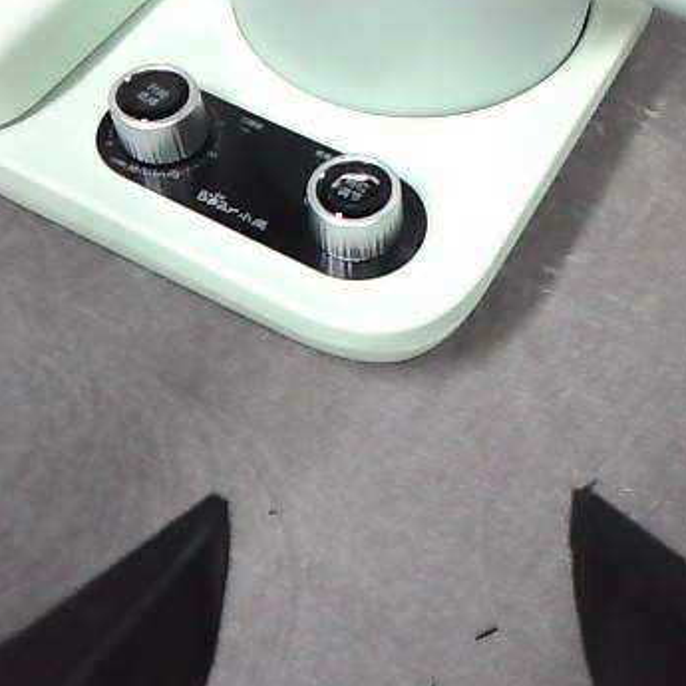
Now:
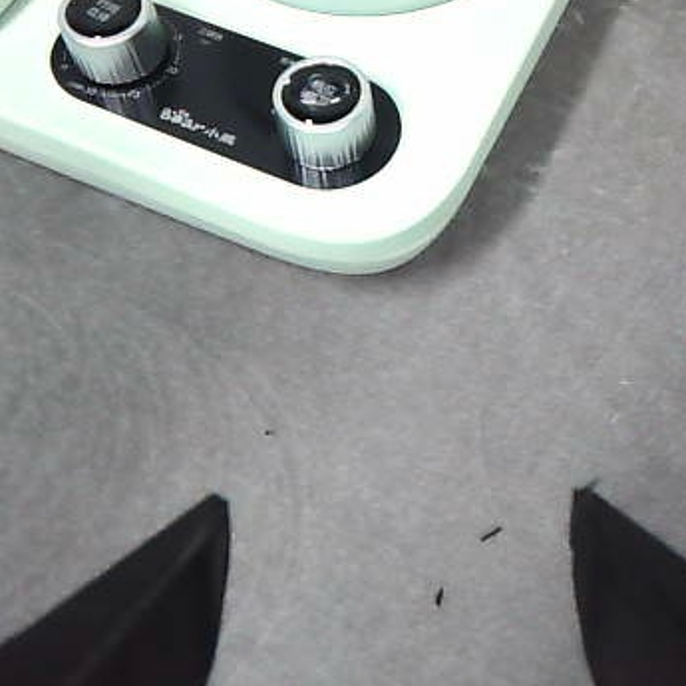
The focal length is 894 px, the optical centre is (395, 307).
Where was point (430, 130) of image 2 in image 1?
[453, 229]
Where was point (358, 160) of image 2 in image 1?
[384, 254]
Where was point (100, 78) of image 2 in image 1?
[143, 157]
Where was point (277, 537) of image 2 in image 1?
[273, 620]
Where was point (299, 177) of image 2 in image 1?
[325, 266]
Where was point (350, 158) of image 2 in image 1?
[376, 251]
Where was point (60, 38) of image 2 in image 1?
[108, 116]
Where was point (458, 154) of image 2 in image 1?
[479, 255]
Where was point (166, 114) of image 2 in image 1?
[202, 195]
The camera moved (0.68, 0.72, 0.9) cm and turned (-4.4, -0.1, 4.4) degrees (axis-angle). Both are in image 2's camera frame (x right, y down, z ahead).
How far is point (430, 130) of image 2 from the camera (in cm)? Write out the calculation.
In image 1: (453, 229)
Lens distortion: small
With the camera's turn undone = (453, 229) rotated by (4.4, 0.1, -4.4) degrees = (446, 155)
Shift in y = 155 - 130 = 25 px
Pixels from centre = 155 - 307 = -152 px
Depth = (focal length * move down - pixels from centre * move ahead) / shift = (894 * 0.72 - (-152) * 0.9) / 25 = (643.68 - (-136.8)) / 25 = 780.48 / 25 = 31.2 cm
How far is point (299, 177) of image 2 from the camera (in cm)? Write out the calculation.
In image 1: (325, 266)
Lens distortion: small
With the camera's turn undone = (325, 266) rotated by (4.4, 0.1, -4.4) degrees = (321, 202)
Shift in y = 202 - 177 = 25 px
Pixels from centre = 202 - 307 = -105 px
Depth = (focal length * move down - pixels from centre * move ahead) / shift = (894 * 0.72 - (-105) * 0.9) / 25 = (643.68 - (-94.5)) / 25 = 738.18 / 25 = 29.5 cm
